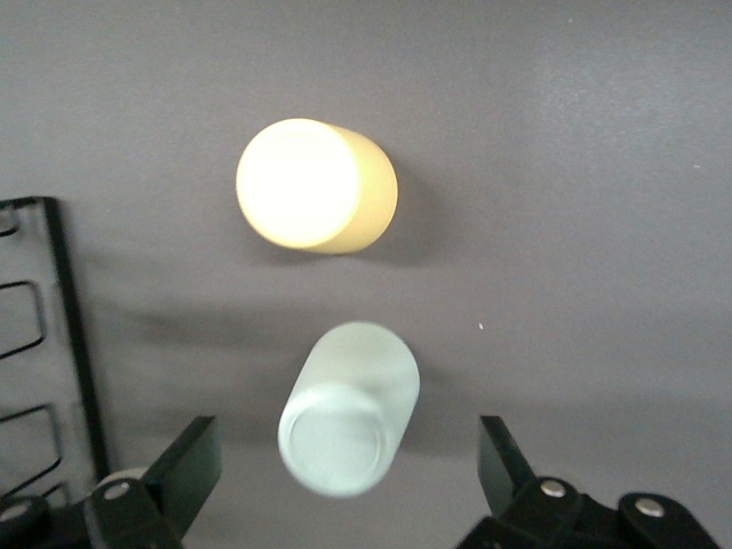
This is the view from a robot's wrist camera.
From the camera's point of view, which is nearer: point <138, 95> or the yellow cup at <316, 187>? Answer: The yellow cup at <316, 187>
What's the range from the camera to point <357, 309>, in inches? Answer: 11.2 in
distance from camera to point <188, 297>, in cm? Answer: 29.6 cm
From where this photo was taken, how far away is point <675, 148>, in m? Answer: 0.249 m
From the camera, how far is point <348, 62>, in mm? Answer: 264 mm
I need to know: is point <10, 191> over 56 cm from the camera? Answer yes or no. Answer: No
